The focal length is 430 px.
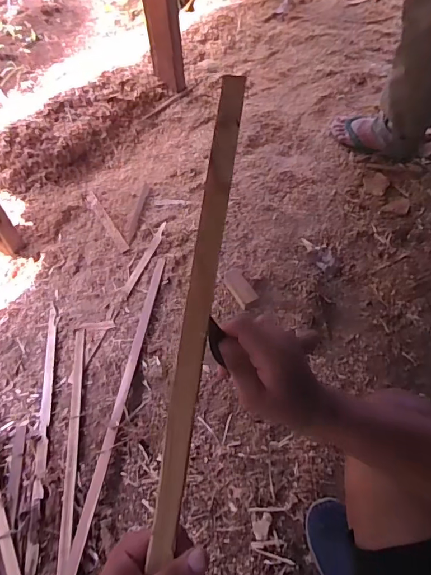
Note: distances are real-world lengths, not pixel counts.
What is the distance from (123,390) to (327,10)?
1.890 meters

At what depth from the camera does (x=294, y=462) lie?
0.837 m

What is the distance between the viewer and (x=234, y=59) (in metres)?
1.774

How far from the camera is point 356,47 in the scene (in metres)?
1.683

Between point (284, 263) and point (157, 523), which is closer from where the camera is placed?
point (157, 523)

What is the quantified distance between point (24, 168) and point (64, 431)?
2.604ft

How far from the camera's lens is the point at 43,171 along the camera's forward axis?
50.83 inches

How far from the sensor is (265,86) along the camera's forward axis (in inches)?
64.82

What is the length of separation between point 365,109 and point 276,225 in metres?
0.579

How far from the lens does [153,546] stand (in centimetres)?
32.6

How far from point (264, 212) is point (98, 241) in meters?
0.486

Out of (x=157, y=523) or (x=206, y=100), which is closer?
(x=157, y=523)

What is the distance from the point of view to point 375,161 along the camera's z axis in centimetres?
133.1

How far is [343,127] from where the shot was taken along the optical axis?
1.410 metres

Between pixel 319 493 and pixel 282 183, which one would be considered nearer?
pixel 319 493

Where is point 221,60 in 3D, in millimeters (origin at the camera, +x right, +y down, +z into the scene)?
(24, -929, 1741)

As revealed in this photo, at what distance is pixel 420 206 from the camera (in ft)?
3.998

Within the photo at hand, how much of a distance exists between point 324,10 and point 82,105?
1215 mm

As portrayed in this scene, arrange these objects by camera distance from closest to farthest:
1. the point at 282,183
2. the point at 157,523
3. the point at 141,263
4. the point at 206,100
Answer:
the point at 157,523, the point at 141,263, the point at 282,183, the point at 206,100

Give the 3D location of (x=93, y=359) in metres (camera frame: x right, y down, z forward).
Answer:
(-0.289, 0.170, 1.019)

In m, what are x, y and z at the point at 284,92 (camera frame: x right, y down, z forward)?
(0.258, -0.734, 1.602)

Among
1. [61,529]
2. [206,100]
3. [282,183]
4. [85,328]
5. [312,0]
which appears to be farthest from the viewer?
[312,0]

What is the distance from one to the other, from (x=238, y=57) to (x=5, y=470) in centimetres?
169.1
